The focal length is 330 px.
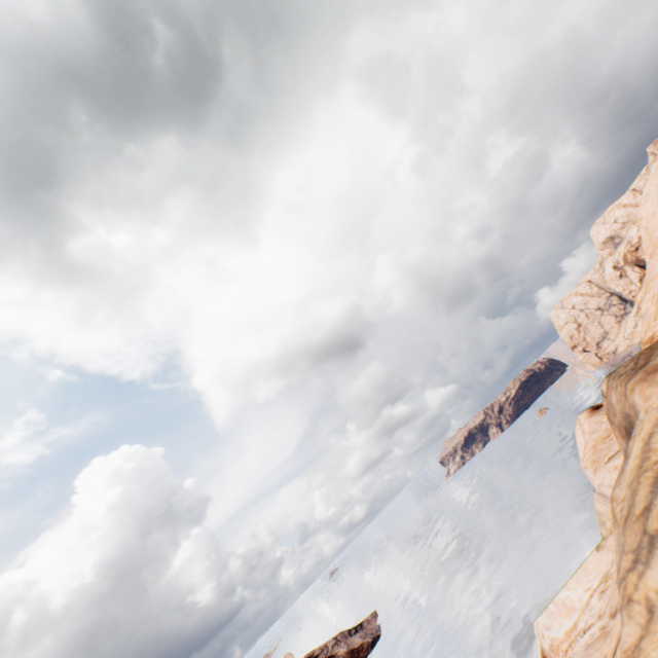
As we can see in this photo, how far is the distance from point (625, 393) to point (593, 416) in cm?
1776

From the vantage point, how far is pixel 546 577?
52125mm

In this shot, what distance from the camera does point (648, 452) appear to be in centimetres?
768

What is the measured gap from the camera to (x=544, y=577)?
52531 mm

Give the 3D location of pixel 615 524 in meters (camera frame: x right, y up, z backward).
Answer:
(6.79, -4.64, -7.80)

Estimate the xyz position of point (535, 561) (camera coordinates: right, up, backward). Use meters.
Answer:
(36.38, -41.10, -58.06)

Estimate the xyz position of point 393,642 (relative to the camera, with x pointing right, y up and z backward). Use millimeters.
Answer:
(15344, -74757, -78562)

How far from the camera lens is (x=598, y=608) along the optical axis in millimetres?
11523

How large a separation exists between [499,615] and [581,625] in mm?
57473

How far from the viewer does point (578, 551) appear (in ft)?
167

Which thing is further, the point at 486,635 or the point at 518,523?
the point at 518,523

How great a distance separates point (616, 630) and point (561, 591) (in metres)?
10.3

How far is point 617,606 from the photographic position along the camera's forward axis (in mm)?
9445

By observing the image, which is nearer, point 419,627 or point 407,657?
point 407,657

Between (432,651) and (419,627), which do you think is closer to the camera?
(432,651)

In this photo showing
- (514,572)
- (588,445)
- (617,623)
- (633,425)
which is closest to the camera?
(617,623)

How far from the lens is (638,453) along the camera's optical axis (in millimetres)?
7977

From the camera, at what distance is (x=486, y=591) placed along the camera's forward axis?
207 ft

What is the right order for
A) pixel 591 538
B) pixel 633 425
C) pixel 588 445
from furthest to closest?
pixel 591 538, pixel 588 445, pixel 633 425

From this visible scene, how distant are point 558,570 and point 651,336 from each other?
55244 millimetres

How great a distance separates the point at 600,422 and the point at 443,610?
73.2m

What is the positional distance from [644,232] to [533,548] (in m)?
68.0

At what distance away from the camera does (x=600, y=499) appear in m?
14.7
